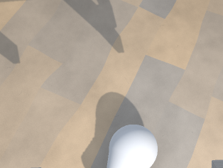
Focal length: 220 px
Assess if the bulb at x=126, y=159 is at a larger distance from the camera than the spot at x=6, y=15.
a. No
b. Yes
a. No
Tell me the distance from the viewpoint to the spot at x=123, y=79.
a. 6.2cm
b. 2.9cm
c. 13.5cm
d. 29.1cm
d. 29.1cm
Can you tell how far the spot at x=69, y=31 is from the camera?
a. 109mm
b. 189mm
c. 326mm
c. 326mm
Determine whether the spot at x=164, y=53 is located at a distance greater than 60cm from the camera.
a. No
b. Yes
a. No
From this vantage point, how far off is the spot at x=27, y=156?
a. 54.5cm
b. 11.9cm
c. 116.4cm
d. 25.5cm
d. 25.5cm
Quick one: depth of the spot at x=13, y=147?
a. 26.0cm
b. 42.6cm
a. 26.0cm
